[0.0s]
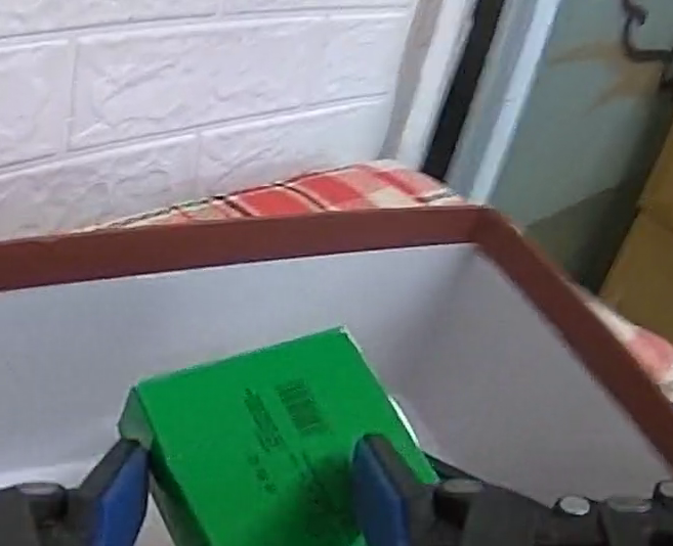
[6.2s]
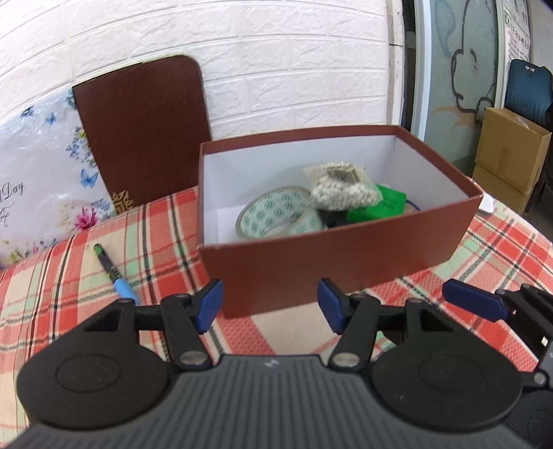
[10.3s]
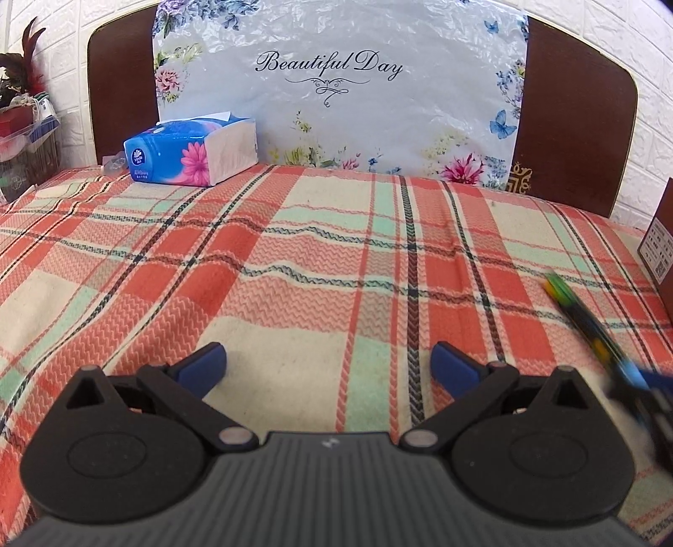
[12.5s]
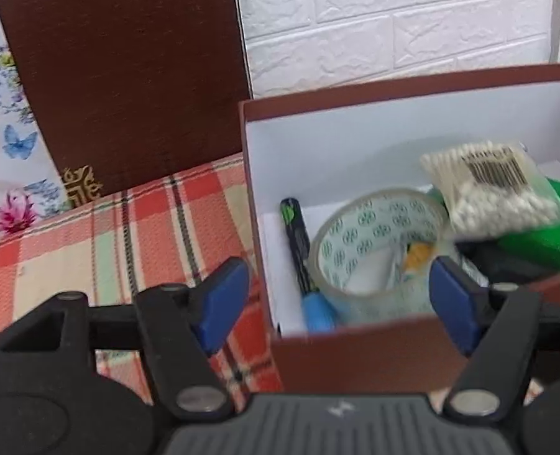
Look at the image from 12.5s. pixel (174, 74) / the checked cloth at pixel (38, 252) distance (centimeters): 20.3
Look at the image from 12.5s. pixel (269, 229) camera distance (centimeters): 35.5
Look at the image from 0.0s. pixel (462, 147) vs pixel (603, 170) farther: pixel (603, 170)
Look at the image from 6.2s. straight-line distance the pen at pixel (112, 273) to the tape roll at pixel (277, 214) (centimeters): 22.0
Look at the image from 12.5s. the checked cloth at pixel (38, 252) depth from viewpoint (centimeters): 37.7
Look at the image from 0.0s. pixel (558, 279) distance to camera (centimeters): 26.6
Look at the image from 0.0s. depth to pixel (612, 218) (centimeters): 119.8
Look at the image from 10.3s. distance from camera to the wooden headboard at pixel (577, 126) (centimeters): 27.6
